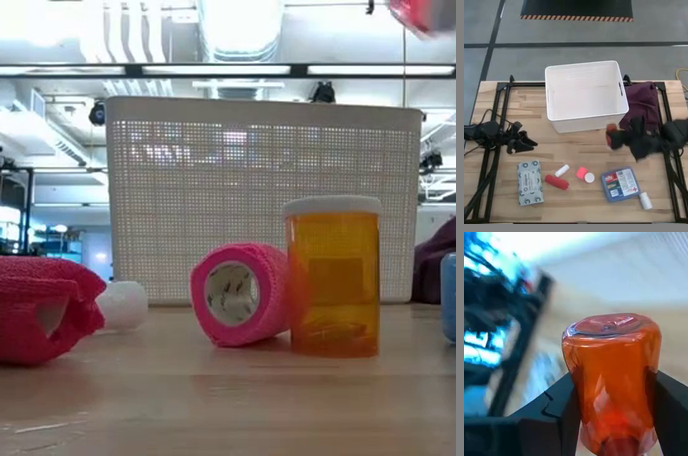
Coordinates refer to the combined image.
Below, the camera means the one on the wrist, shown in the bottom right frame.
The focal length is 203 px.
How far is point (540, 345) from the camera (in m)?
0.612
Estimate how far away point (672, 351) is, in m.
0.346
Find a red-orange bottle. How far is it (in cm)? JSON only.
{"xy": [612, 378], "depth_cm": 8.1}
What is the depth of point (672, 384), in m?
0.082
